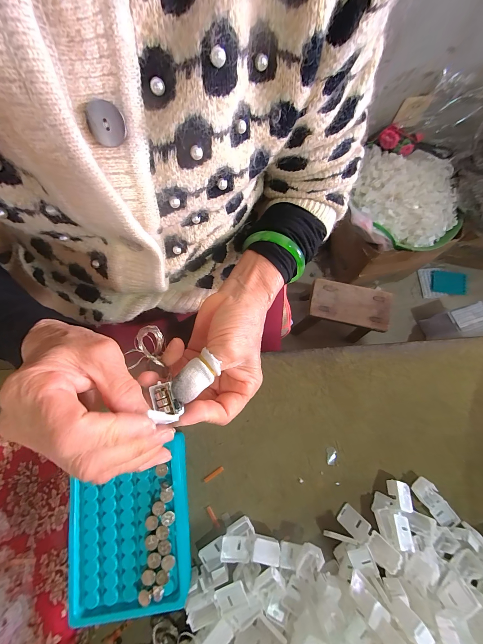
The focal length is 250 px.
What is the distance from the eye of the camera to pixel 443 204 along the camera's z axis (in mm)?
728

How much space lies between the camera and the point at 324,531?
0.252m

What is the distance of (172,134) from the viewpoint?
151 mm

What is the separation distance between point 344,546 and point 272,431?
0.393 feet

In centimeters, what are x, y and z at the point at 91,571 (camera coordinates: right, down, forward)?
(-13.0, 21.6, 21.7)

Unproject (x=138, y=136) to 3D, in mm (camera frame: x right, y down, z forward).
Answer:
(-62, -112, 152)

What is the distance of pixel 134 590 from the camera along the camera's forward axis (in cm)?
21.3

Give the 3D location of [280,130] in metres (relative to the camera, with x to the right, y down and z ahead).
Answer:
(0.028, -0.138, 0.180)

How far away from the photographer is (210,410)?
19.0 cm

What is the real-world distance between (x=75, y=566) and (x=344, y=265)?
1.024 m

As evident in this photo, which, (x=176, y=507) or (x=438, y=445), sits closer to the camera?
(x=176, y=507)

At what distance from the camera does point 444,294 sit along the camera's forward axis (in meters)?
1.010

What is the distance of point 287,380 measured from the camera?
0.285 m

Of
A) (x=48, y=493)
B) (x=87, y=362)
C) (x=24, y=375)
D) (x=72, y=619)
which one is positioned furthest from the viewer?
(x=48, y=493)

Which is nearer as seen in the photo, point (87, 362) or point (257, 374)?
point (87, 362)

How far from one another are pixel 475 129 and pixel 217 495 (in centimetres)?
105.4

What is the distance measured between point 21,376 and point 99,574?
20.8cm

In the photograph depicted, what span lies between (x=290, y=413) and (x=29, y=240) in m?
0.327

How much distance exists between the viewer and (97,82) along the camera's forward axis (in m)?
0.133

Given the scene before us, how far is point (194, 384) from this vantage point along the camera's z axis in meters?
0.184

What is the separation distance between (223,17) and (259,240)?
6.43 inches

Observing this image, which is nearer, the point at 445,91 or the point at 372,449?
the point at 372,449

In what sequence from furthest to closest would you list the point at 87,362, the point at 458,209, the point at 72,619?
the point at 458,209, the point at 72,619, the point at 87,362
